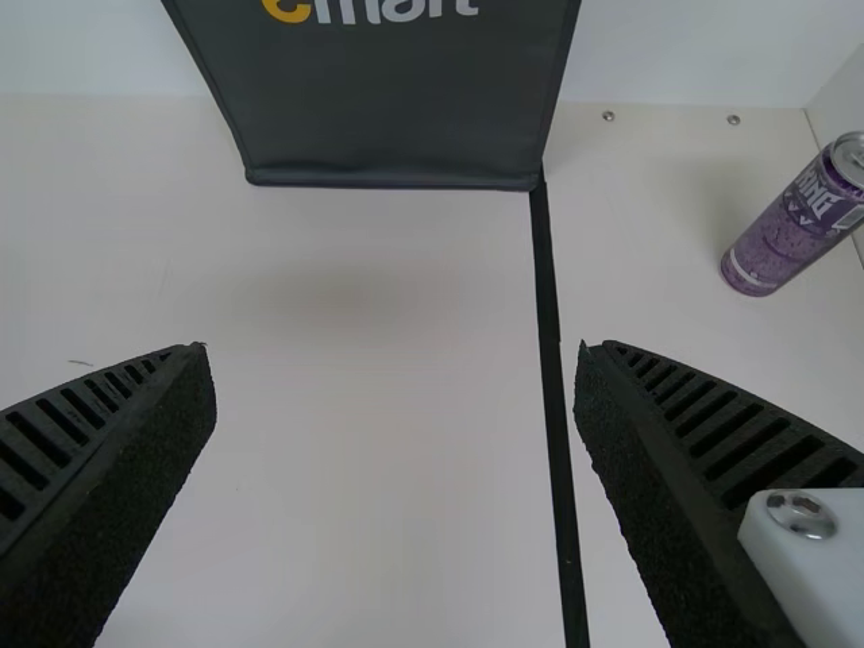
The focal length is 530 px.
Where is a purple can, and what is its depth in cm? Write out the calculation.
Position in the image: (797, 223)
Endpoints: (780, 193), (835, 245)
Size in the image = √((835 - 780)² + (245 - 193)²) = 76 px
Physical size ≈ 5.8 cm
Distance from the camera = focal length · physical size / size in the image = 530 · 5.8 / 76 = 40.4 cm
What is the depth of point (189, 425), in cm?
10.2
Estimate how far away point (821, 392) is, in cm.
46.0
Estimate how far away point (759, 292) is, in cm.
48.4
